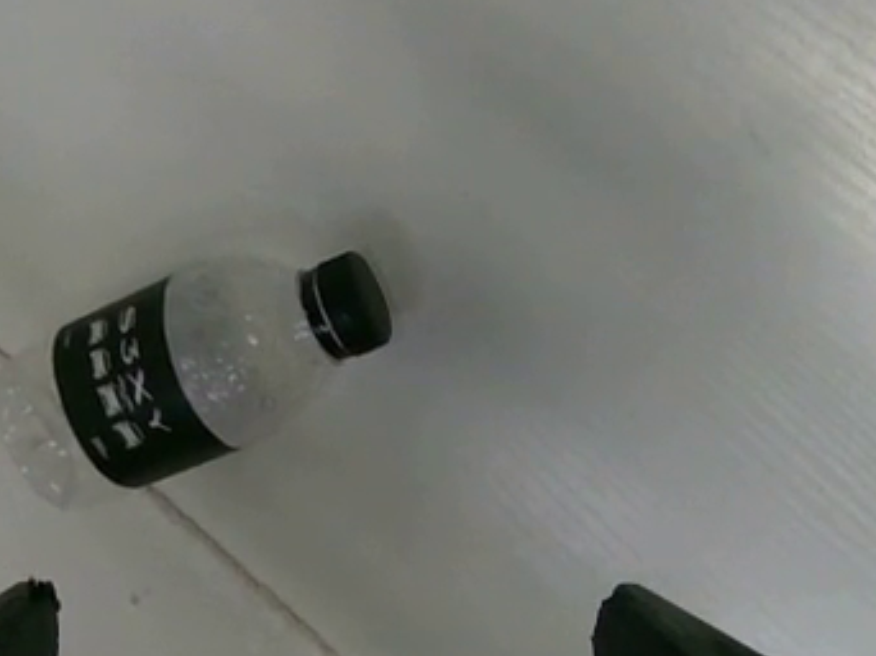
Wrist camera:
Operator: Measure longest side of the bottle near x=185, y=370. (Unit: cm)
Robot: ~13.6 centimetres
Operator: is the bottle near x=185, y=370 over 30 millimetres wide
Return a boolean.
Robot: true
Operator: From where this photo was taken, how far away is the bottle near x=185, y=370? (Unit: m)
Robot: ~0.310 metres
